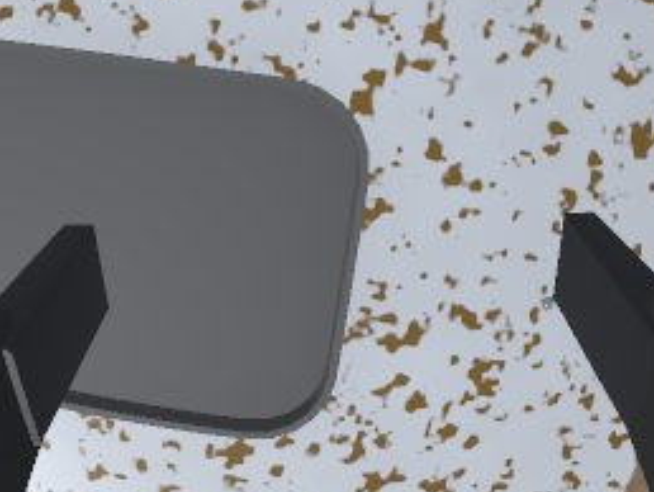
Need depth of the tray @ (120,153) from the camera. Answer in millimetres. From where the picture was taken, the tray @ (120,153) is about 229 mm away.
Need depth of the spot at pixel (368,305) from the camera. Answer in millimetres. From where the picture was taken, the spot at pixel (368,305) is about 252 mm away.
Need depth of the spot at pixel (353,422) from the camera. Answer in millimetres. From where the picture was taken, the spot at pixel (353,422) is about 264 mm away.
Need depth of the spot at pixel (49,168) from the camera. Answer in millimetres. From where the picture was taken, the spot at pixel (49,168) is about 229 mm away.
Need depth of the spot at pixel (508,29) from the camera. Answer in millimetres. From where the picture was taken, the spot at pixel (508,29) is about 231 mm away.
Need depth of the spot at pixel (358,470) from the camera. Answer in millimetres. From where the picture was taken, the spot at pixel (358,470) is about 270 mm away.
